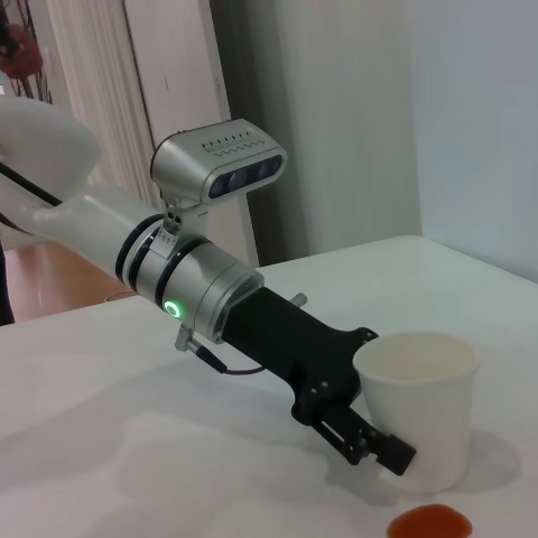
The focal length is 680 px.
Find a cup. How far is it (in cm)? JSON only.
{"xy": [427, 409], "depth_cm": 39.6}
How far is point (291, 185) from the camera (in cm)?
217.0
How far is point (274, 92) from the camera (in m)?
2.120
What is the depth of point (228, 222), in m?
2.307
